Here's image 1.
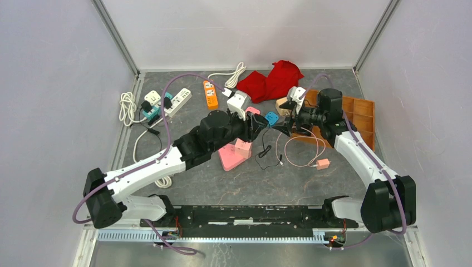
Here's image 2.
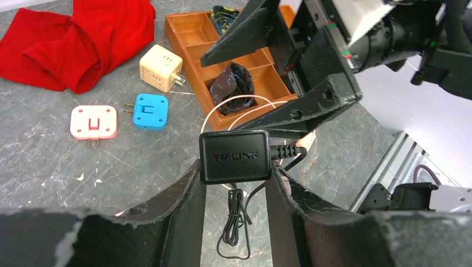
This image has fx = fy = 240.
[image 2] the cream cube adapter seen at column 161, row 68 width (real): 3 in
